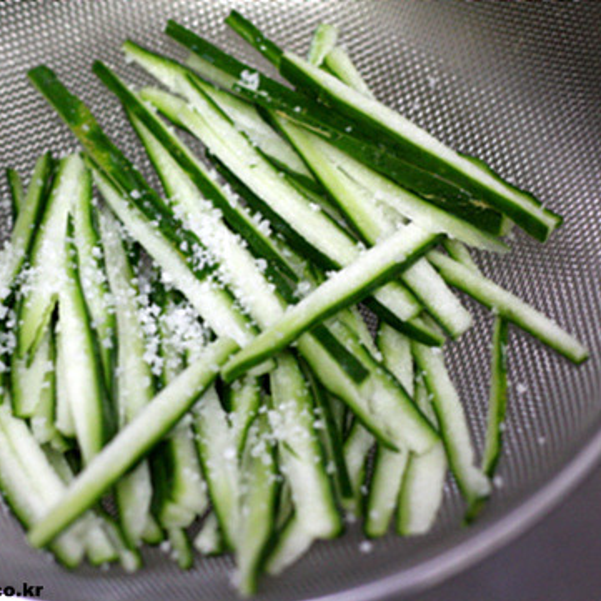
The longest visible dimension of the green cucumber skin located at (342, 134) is 6.6 cm.
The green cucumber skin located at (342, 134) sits 19.7 cm from the camera.
